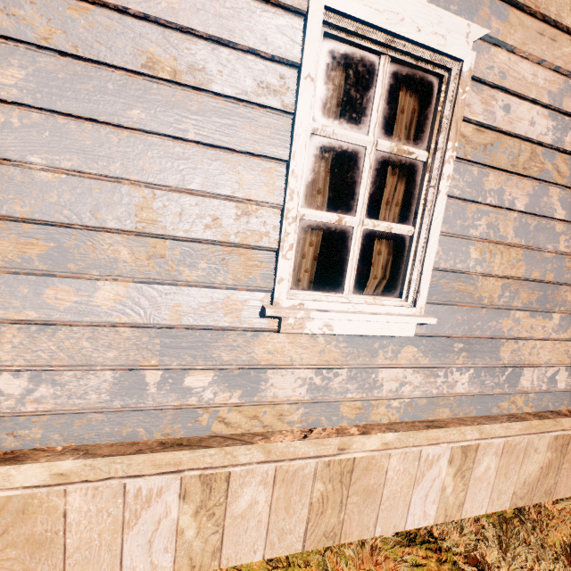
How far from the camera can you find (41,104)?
1095 mm

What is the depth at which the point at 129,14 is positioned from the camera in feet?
3.71

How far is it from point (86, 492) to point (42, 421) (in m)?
0.53

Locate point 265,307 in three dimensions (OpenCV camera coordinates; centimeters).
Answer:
(-10, 11, 142)

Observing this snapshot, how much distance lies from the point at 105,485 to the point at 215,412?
2.36 ft

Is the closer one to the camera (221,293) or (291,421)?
(221,293)

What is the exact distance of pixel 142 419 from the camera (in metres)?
1.43

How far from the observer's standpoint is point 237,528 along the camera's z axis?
1.83 m

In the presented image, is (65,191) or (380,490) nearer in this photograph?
(65,191)

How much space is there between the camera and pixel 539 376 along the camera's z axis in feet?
7.25

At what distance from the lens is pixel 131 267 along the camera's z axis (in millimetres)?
1284

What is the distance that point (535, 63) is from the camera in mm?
1700

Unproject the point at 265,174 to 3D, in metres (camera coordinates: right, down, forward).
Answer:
(-0.10, -0.54, 1.38)

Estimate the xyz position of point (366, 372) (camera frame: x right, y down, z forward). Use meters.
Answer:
(0.50, 0.54, 1.76)

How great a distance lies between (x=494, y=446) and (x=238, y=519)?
2124 millimetres

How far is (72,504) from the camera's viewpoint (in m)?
1.51

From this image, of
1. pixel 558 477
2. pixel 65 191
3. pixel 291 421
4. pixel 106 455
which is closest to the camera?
pixel 65 191

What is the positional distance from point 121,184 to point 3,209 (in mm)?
439

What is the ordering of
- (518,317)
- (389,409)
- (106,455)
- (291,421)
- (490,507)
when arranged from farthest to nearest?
1. (490,507)
2. (518,317)
3. (389,409)
4. (291,421)
5. (106,455)

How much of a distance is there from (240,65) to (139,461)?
188 centimetres

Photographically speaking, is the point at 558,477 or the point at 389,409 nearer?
the point at 389,409

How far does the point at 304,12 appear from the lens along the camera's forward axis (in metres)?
1.29

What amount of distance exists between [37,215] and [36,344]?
1.82 feet
